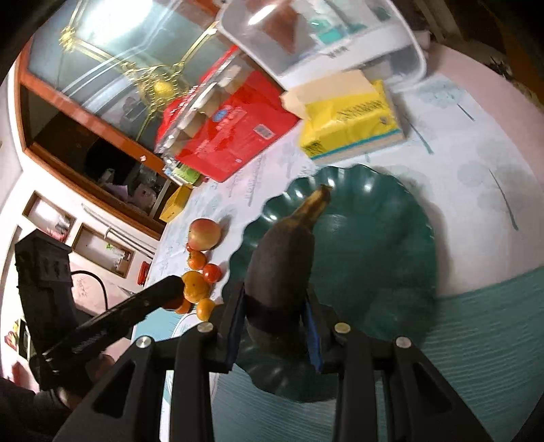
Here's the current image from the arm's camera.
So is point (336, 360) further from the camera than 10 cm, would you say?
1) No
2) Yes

1

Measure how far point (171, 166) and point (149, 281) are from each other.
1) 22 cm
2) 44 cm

2

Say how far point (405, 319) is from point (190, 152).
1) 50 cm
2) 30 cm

1

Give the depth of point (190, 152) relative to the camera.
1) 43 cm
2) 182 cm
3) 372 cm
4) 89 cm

1

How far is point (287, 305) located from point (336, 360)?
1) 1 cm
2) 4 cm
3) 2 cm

2

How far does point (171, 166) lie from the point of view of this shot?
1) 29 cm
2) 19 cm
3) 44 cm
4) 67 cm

4

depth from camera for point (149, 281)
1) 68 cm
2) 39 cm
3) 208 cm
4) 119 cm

1

